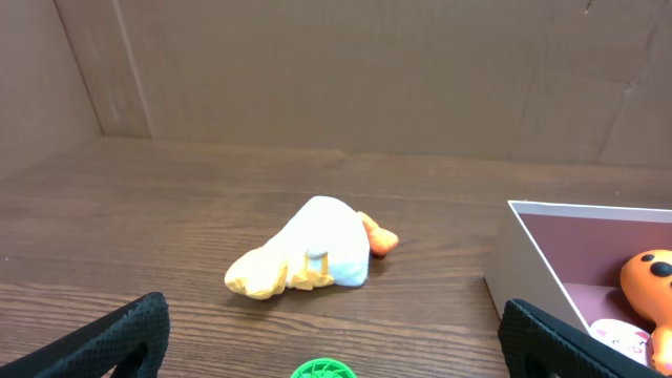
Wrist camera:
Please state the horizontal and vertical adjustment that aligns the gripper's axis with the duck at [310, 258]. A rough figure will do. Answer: 0.02 meters left, 0.11 meters down
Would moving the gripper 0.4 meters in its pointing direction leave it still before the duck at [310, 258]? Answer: no
